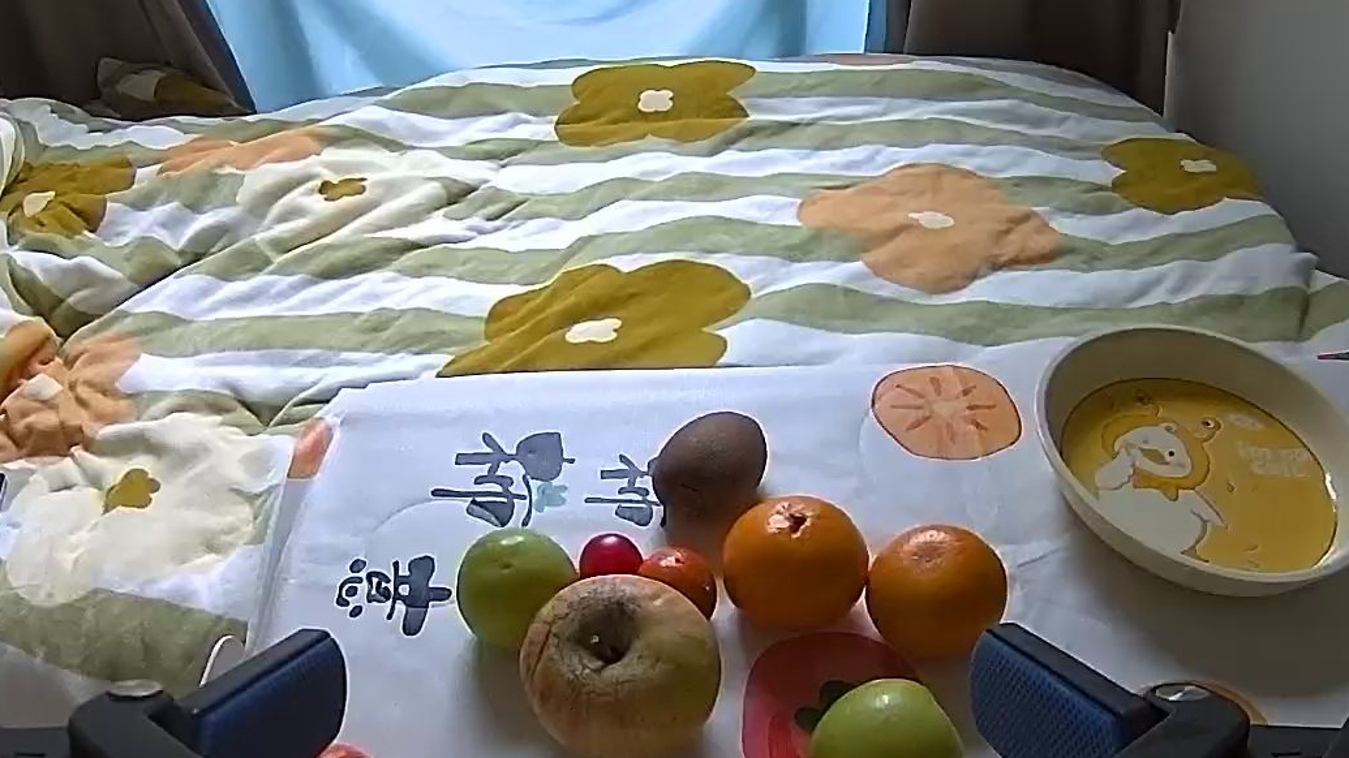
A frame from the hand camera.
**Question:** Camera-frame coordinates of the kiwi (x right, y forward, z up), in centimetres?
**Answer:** (2.2, 44.3, -2.7)

